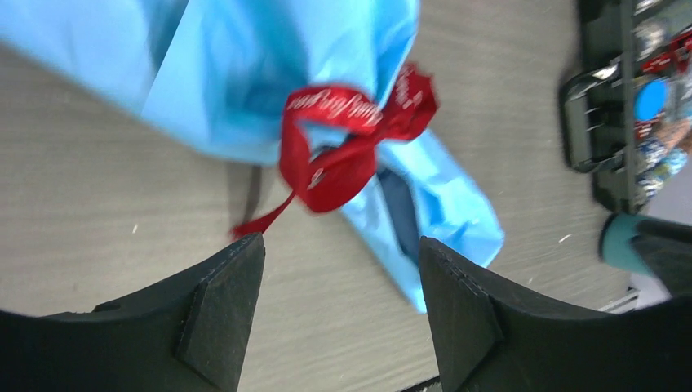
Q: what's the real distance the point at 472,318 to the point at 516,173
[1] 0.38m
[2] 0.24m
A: 1
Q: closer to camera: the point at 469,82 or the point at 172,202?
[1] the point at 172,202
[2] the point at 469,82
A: 1
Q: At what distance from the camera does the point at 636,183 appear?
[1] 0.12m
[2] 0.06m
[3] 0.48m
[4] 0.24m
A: 3
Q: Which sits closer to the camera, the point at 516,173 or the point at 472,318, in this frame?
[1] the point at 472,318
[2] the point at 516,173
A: 1
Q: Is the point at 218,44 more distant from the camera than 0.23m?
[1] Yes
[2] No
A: 2
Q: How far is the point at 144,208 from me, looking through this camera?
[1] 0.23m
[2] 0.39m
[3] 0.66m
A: 1
